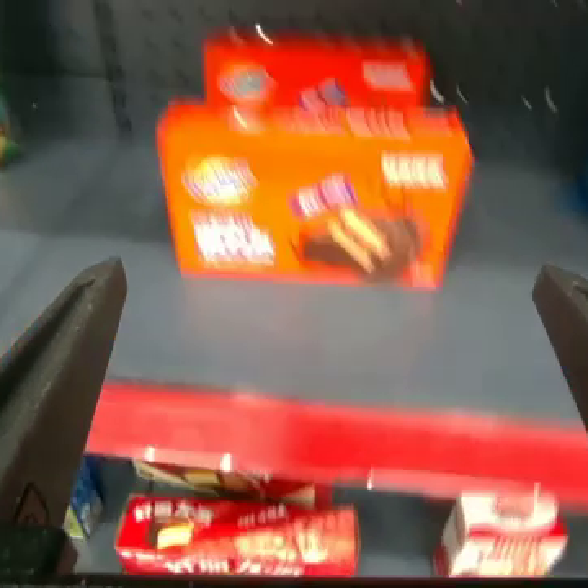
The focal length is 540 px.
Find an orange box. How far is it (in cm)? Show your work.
Location: (316, 196)
Opposite edges: (166, 192), (463, 198)
Apparent size = sqrt((463 - 166)**2 + (198 - 192)**2) = 297 px
Physical size ~ 17.8 cm
Depth = focal length * physical size / apparent size = 540 * 17.8 / 297 = 32.4 cm
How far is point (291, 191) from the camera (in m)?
0.320
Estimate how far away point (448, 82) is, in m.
0.488
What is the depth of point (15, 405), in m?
0.082
